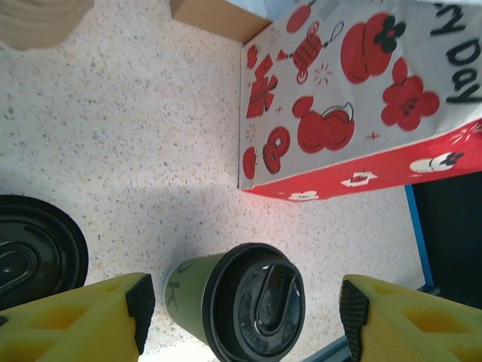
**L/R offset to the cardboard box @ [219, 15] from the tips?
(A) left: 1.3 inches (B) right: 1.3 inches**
A

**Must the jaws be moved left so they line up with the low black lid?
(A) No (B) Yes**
B

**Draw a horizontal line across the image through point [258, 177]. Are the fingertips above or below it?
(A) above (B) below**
B

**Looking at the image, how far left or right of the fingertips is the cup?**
left: 0.1 inches

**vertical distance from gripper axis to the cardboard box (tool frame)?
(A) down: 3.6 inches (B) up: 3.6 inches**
B

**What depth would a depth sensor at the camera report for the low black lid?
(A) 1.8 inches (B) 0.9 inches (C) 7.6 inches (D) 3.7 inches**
C

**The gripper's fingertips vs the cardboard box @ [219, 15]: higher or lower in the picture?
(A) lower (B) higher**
A

